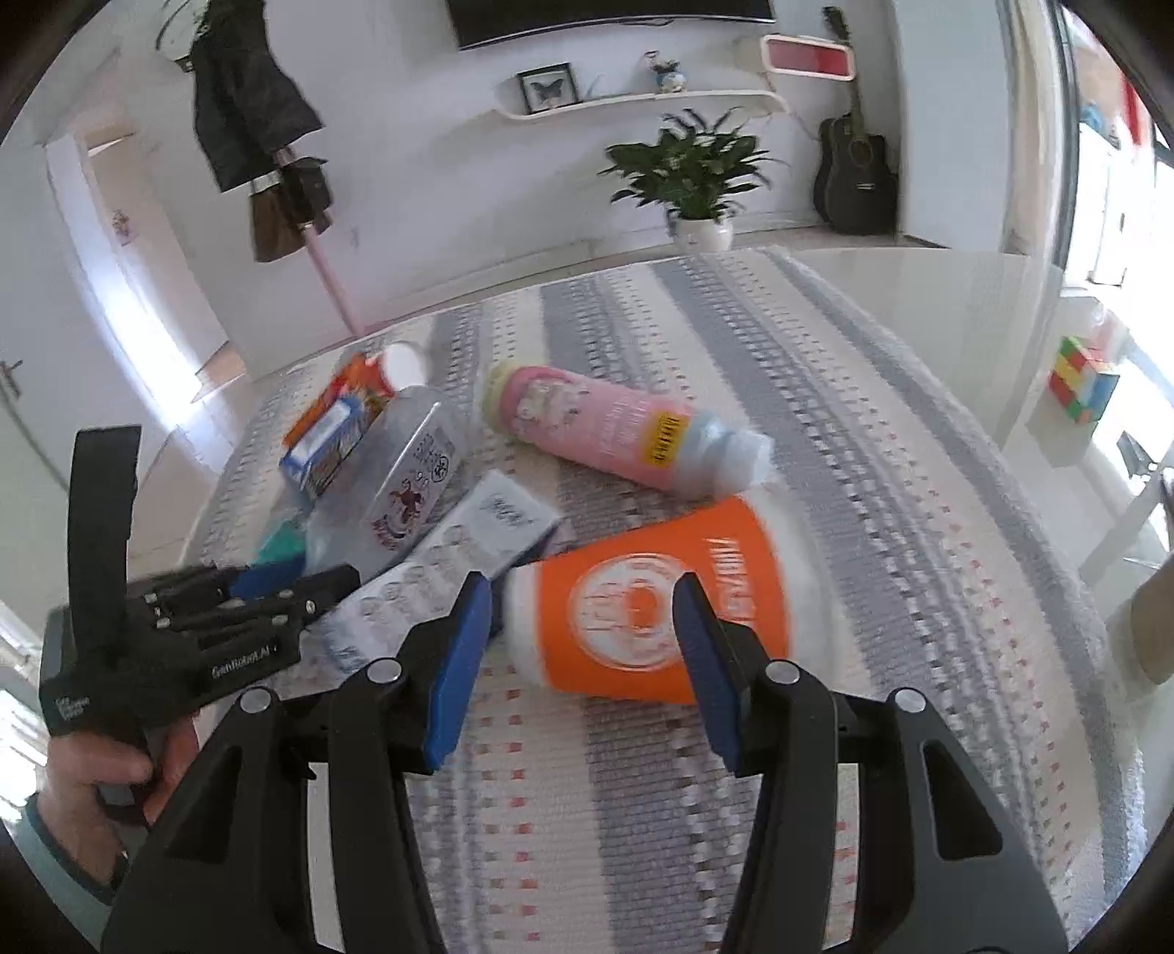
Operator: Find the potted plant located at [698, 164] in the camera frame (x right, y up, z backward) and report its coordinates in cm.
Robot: (31.7, 88.4, -103.3)
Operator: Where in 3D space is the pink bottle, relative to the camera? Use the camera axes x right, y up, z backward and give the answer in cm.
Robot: (3.5, 1.7, -21.9)
